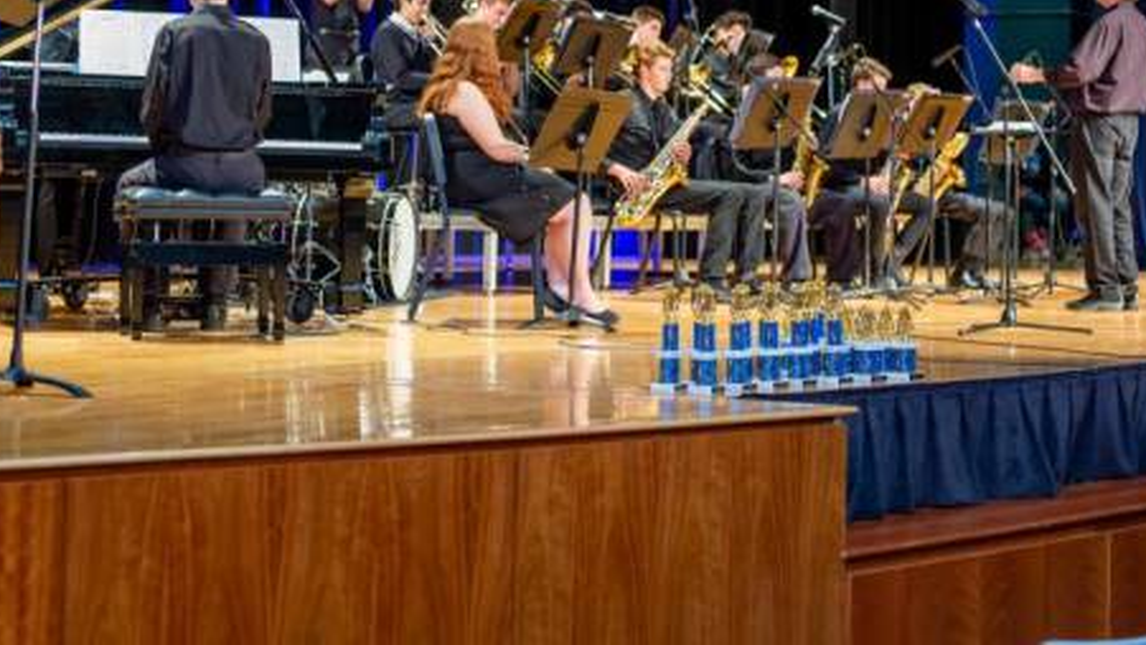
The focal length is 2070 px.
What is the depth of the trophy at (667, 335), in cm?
549.6
